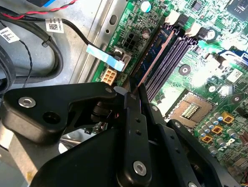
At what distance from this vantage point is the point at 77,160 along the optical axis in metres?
0.062

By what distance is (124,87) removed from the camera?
16.6cm

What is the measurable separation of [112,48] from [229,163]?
0.783ft

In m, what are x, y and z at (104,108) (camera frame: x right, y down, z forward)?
(-0.013, 0.010, 0.107)

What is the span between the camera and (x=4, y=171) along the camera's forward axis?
17.7 cm

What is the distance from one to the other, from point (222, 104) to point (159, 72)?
0.091 metres

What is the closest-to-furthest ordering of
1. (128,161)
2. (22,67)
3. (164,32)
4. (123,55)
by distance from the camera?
(128,161) → (164,32) → (123,55) → (22,67)

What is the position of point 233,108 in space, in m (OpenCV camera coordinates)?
(0.130, 0.019, 0.195)

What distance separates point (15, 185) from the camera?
172 millimetres

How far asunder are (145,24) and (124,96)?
7.0cm

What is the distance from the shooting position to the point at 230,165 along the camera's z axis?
0.244 m

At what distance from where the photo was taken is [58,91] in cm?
8.5

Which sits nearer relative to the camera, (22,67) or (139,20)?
(139,20)

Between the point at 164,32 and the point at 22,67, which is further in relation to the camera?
the point at 22,67

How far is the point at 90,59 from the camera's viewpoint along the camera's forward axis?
175mm

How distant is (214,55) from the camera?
16.1 cm

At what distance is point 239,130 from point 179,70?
126 millimetres
